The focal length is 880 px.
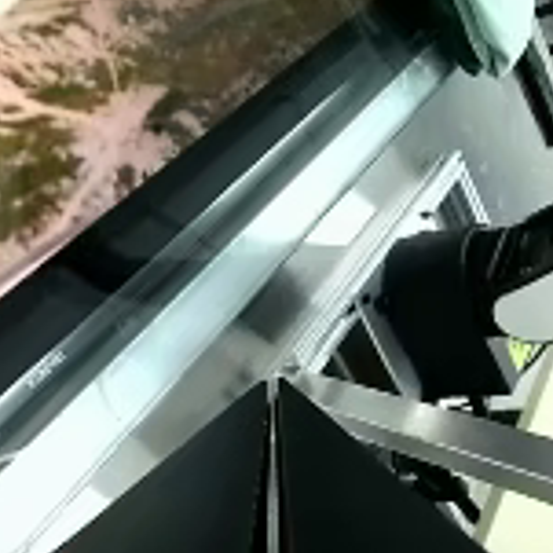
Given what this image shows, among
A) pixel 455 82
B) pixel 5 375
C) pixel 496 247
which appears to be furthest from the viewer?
pixel 455 82

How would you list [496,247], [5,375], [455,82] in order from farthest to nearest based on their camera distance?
[455,82], [496,247], [5,375]

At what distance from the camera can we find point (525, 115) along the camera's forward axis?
1.019 m

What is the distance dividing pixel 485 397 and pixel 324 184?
21.4cm

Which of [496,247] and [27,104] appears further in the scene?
[496,247]

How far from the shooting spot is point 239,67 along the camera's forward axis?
63.1 centimetres

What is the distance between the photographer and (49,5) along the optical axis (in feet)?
1.651

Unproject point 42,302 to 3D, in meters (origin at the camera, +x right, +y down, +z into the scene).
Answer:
(-0.131, 0.014, 0.489)

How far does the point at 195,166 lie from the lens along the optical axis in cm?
58.8

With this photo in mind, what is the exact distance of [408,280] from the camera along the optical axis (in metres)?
0.688

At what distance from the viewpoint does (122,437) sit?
1.659 feet

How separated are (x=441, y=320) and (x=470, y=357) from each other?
0.037m

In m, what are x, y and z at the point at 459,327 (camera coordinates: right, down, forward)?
(0.139, 0.039, 0.668)

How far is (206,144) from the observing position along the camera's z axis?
0.599 m

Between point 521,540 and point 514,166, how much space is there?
0.408 metres

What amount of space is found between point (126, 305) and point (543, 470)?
259 mm

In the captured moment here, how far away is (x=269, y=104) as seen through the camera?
654 millimetres

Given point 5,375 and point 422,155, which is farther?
point 422,155

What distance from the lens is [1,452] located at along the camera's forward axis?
0.459 metres

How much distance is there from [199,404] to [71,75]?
21.6 centimetres

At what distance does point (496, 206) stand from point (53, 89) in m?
0.558

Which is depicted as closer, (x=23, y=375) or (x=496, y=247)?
(x=23, y=375)

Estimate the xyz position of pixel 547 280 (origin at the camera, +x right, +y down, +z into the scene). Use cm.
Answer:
(18.3, 0.2, 59.5)
